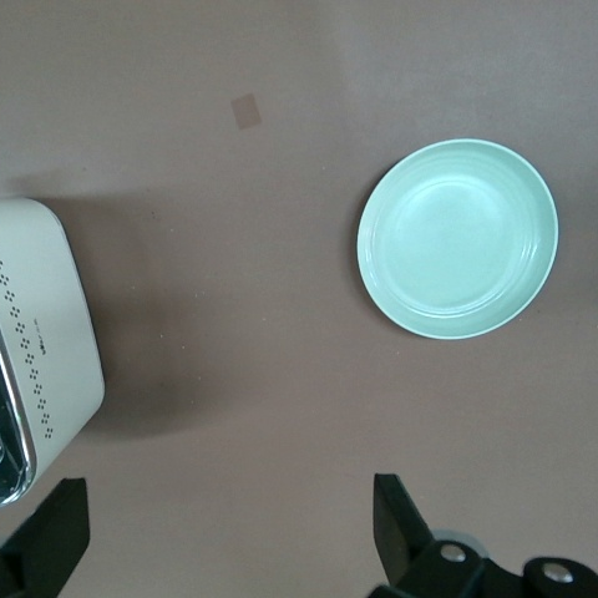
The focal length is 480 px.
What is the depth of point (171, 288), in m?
0.522
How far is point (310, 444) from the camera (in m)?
0.557
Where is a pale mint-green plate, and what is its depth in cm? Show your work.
Pixel: (457, 233)
Edges: (358, 239), (557, 239)
Size in the image = 557 − 358 = 199 px
True size ≈ 20.0 cm
Distance from the camera = focal length × true size ÷ size in the image = 480 × 20.0 ÷ 199 = 48.2 cm
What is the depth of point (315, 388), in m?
0.541
